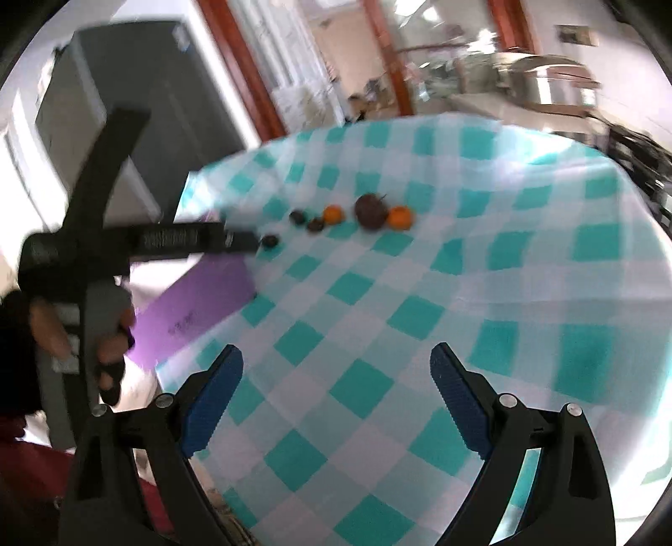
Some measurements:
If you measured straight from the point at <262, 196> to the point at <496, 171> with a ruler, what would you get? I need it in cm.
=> I get 55.6 cm.
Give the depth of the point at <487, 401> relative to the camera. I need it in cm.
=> The camera is 6.9 cm from the point at <487, 401>.
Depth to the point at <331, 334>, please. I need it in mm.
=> Depth: 347 mm.
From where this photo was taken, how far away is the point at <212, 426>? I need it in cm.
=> It's 7.5 cm away.
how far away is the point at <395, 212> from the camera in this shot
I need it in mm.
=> 459 mm from the camera.
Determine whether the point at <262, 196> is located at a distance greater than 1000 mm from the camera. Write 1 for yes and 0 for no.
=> 0
